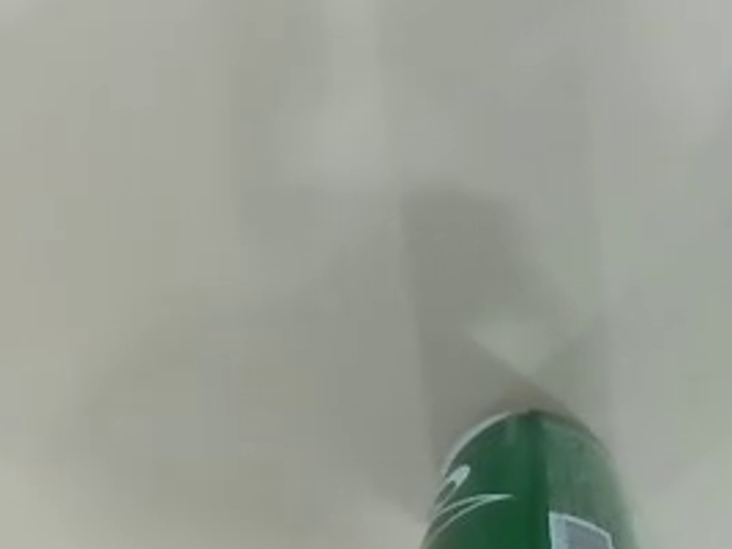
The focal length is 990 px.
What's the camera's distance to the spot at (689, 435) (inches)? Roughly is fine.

11 in or so.

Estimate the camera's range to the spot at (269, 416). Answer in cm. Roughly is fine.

It's about 29 cm away.

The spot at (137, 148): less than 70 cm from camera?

Yes

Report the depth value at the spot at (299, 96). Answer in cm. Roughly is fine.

It's 28 cm away.

